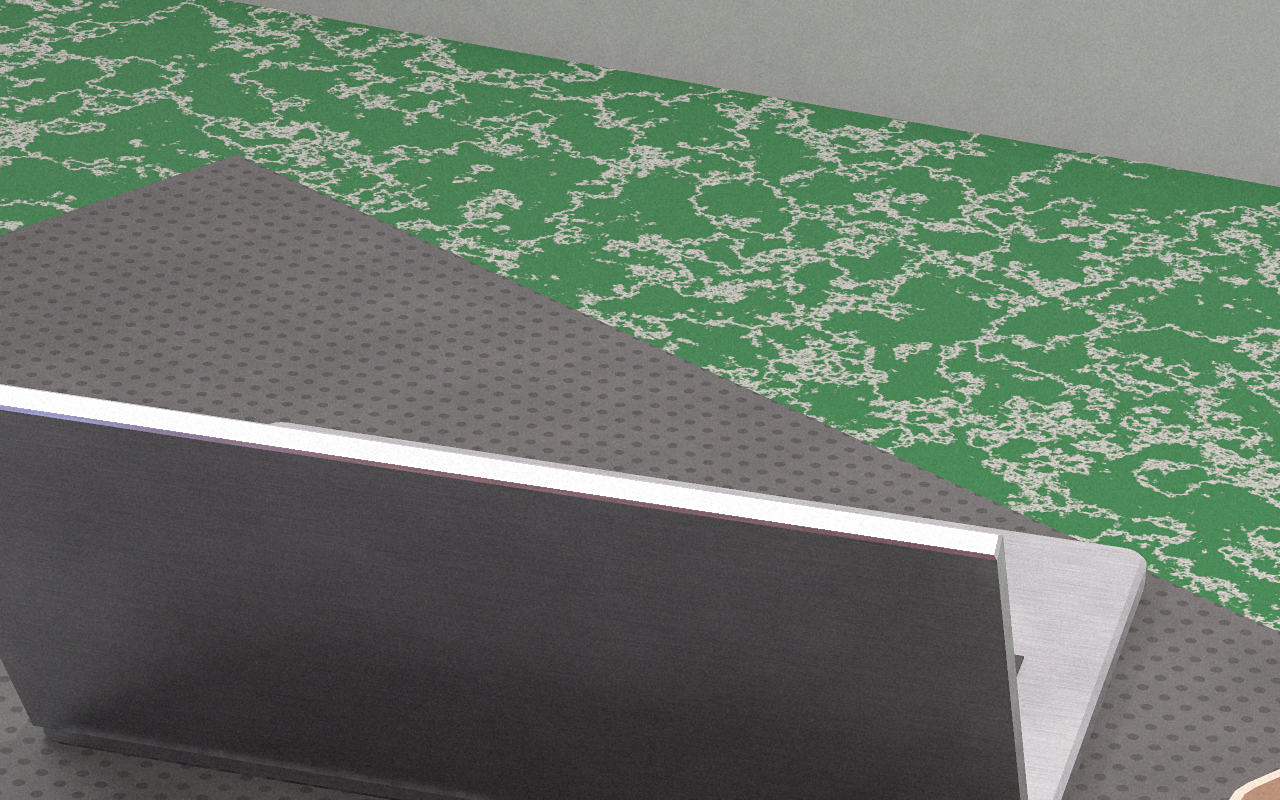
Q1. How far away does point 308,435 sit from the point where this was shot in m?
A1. about 1.20 m

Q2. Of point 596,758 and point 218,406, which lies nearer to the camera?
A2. point 596,758

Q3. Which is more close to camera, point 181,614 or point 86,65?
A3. point 181,614

